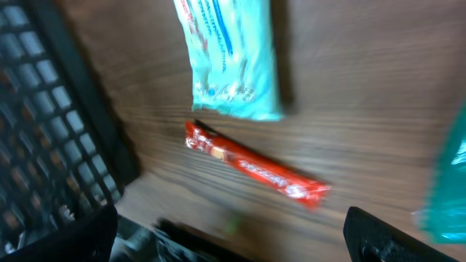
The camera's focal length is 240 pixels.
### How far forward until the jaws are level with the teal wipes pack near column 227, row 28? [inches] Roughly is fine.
4 inches

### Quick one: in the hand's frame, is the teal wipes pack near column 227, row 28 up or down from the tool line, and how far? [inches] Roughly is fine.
up 3 inches

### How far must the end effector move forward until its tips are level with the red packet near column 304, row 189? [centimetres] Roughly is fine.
10 centimetres

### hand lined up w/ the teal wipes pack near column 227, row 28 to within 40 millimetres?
no

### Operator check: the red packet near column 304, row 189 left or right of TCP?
right

